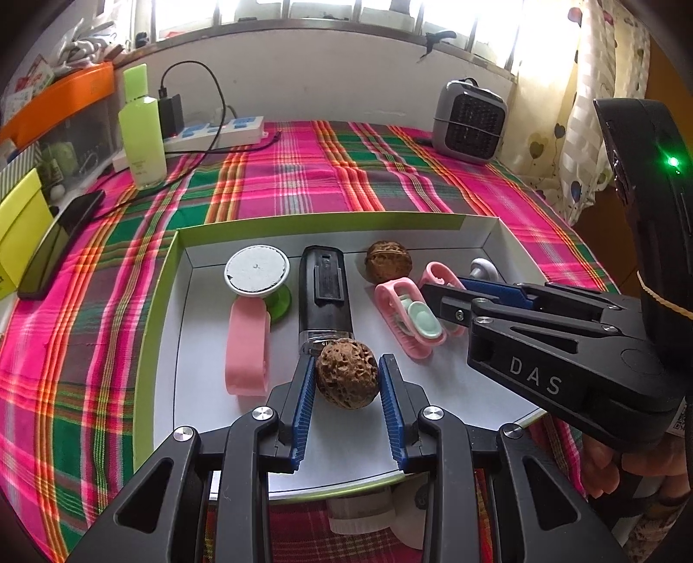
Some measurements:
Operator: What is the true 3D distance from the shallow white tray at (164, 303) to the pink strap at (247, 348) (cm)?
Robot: The Euclidean distance from the shallow white tray at (164, 303) to the pink strap at (247, 348) measures 5.6 centimetres.
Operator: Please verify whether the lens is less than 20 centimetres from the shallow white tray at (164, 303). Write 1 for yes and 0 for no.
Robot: 1
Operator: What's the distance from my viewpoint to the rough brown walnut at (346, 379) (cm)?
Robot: Along the camera's viewing axis, the rough brown walnut at (346, 379) is 10.5 centimetres out.
